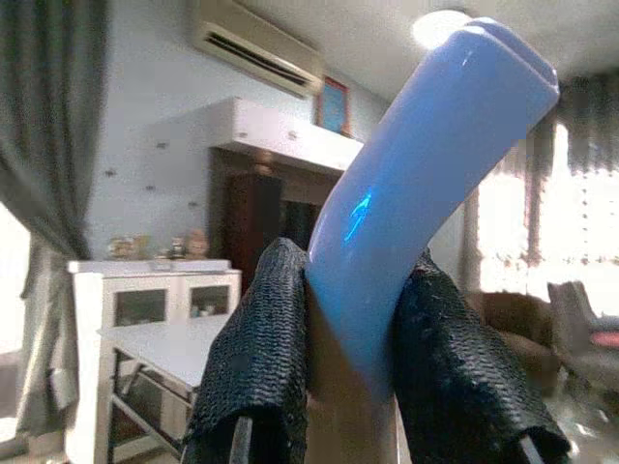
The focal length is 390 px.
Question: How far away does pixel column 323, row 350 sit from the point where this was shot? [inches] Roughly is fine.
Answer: around 3 inches

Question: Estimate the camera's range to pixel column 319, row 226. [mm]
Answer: around 85 millimetres

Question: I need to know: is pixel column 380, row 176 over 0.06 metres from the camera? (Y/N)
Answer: Y

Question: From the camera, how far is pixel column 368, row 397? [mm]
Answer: around 77 millimetres

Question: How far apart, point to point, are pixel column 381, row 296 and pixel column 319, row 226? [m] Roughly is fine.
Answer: around 0.02 metres

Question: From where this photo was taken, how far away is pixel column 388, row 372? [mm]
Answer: around 76 millimetres

